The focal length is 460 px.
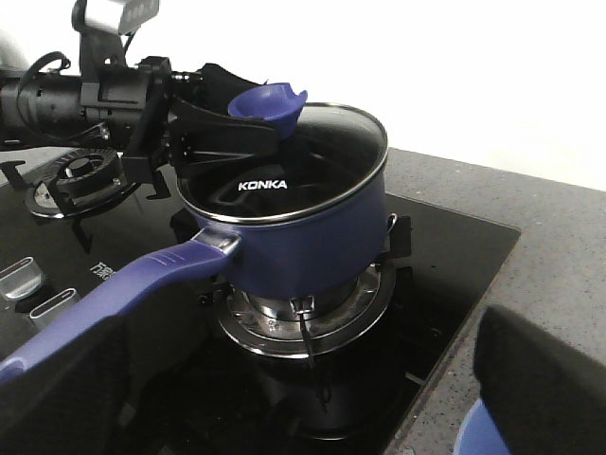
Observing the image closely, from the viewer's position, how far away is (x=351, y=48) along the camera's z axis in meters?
0.605

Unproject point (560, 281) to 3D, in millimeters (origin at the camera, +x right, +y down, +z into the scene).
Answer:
(225, 56, 415)

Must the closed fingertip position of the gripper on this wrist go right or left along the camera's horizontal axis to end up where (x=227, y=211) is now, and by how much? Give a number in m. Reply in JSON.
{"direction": "left", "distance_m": 0.055}

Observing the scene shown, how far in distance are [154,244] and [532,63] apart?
46.4 centimetres

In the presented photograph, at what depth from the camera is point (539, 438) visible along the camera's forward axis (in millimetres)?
90

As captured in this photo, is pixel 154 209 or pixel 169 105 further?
pixel 154 209

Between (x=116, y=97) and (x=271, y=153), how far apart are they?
118 mm

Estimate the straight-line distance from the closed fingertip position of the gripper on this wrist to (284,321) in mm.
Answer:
298

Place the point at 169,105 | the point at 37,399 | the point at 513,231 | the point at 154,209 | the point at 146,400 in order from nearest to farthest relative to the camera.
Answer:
the point at 37,399, the point at 169,105, the point at 146,400, the point at 513,231, the point at 154,209

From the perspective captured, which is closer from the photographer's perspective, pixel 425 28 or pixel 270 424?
pixel 270 424

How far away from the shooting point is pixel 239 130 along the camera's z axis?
33.2 cm

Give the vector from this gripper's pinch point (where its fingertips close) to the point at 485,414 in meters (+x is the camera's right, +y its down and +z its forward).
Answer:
(0.108, 0.088, 0.168)

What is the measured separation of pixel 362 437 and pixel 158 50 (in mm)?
773

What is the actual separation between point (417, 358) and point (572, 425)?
30.8cm

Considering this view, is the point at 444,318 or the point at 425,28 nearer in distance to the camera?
the point at 444,318

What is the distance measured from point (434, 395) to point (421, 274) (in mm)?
124

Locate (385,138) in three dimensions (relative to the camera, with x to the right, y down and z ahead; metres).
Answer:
(0.062, -0.061, 0.361)

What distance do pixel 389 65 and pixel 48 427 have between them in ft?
1.876

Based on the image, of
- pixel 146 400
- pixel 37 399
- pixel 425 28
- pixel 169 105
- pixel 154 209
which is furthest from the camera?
pixel 154 209

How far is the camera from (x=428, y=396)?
1.149 feet

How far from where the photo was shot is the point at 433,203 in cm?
53.4

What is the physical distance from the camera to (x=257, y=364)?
0.396 meters

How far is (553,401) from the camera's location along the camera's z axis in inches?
3.35

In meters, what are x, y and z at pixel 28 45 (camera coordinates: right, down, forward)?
(-0.617, -0.383, 1.038)

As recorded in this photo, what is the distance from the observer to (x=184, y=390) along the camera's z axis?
38.9 centimetres

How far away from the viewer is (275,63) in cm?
70.4

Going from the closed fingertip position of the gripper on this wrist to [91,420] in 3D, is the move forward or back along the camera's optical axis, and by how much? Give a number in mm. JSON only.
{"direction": "back", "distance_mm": 23}
